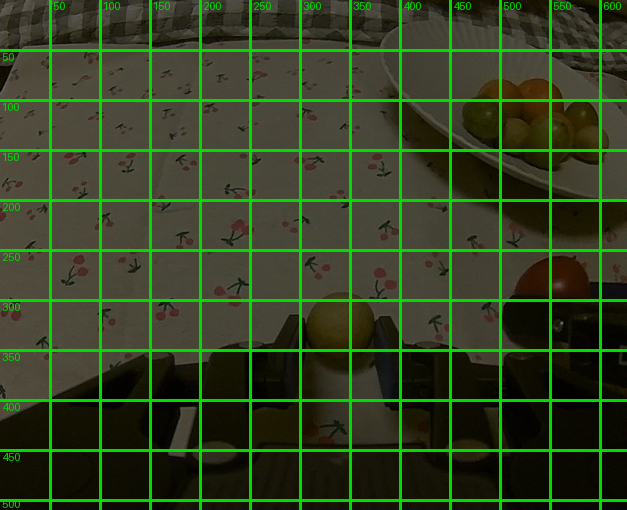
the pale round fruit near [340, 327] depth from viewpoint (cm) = 14.9
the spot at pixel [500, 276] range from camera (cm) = 21.0
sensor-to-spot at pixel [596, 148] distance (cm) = 24.4
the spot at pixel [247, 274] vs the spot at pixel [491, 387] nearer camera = spot at pixel [491, 387]
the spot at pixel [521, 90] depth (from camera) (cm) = 27.9
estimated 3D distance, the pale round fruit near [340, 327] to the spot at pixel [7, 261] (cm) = 18.5
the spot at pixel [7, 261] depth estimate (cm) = 19.4
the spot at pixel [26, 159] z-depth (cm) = 24.2
